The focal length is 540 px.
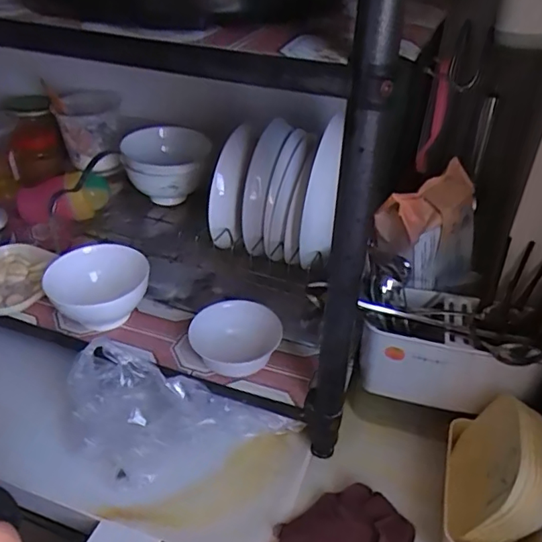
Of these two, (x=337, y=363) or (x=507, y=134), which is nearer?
(x=337, y=363)

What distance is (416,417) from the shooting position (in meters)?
0.667

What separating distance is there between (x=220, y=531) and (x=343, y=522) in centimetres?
12.8

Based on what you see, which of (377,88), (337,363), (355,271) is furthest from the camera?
(337,363)

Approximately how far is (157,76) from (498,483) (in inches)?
27.82

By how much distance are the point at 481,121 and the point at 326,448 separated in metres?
0.421

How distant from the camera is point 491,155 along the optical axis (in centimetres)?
86.2

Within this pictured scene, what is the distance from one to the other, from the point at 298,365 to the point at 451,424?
0.191 meters

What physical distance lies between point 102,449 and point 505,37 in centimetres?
58.9

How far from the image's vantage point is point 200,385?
63.8cm

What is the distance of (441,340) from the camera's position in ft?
1.881

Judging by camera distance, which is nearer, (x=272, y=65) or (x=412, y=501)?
(x=272, y=65)

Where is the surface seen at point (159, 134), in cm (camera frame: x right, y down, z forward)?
(-17.5, -21.4, 84.3)

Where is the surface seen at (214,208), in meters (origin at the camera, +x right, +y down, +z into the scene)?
(-0.075, -0.084, 0.719)

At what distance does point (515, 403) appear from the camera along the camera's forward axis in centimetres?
55.9

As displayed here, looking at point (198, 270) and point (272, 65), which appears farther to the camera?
point (198, 270)

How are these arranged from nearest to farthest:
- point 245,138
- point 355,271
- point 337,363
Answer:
point 355,271 → point 337,363 → point 245,138

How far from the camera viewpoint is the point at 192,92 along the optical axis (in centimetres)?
79.1

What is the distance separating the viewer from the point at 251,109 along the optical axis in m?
0.711

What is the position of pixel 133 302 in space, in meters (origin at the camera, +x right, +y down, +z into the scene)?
(-0.179, 0.041, 0.698)

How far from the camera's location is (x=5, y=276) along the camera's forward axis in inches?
30.08

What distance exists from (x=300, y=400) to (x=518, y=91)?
0.467 meters

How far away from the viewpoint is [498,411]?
590 millimetres
